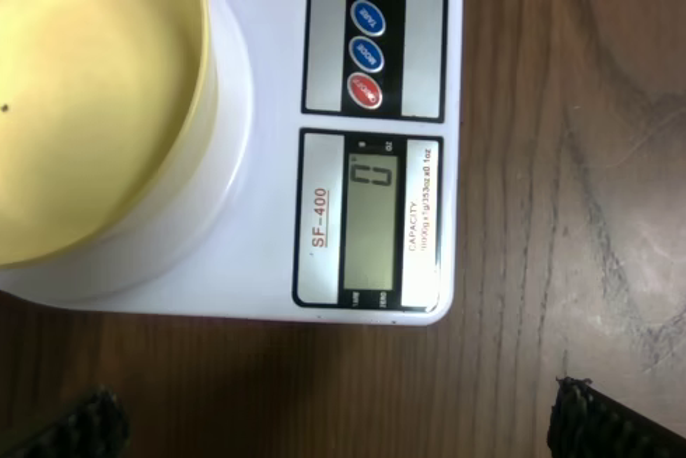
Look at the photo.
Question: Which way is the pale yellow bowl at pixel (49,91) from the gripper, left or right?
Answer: Left for the pale yellow bowl at pixel (49,91).

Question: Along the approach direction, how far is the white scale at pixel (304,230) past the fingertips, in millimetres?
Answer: 88 millimetres.

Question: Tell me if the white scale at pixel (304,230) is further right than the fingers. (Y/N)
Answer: N

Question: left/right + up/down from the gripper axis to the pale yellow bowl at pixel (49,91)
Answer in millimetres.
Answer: Move 103 millimetres left and 53 millimetres up.

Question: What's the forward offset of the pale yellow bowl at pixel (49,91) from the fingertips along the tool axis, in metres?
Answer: Close to 0.098 metres.

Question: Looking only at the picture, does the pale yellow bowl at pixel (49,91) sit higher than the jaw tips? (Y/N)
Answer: Y.

